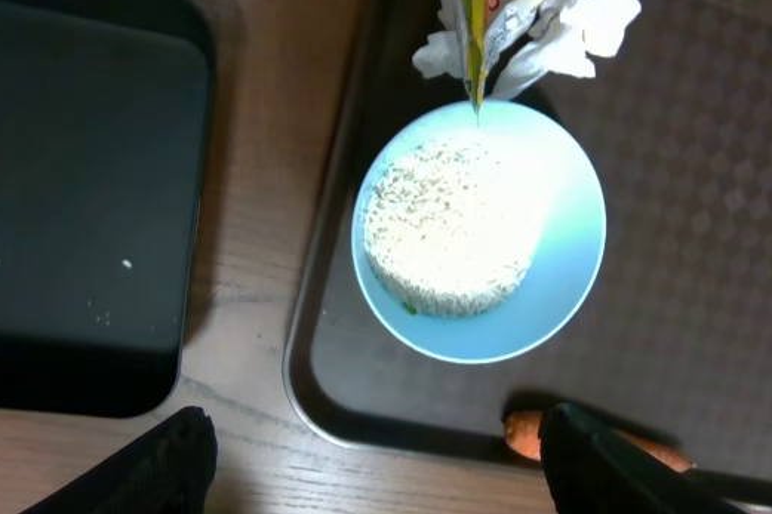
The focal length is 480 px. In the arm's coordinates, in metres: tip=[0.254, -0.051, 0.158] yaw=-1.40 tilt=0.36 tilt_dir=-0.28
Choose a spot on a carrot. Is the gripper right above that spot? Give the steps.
Carrot: pixel (523, 422)
Spot straight below the gripper: (322, 282)
Gap right in the picture ≈ 0.111 m
Gap up in the picture ≈ -0.080 m
Picture right, in the arm's axes = (cos(yaw), sin(yaw)) = (cos(-1.40), sin(-1.40)) = (0.170, -0.985)
Picture up, in the arm's axes = (-sin(yaw), cos(yaw)) = (0.985, 0.170)
Move = gap right × picture right + gap up × picture up = 0.111 × (0.170, -0.985) + (-0.080) × (0.985, 0.170) = (-0.060, -0.123) m
New position = tip + move = (0.254, -0.051) + (-0.060, -0.123) = (0.194, -0.174) m
Distance to move = √((-0.060)² + (-0.123)²) = 0.137 m
Lined up (within 0.02 m)? 0.137 ≥ 0.02, so no
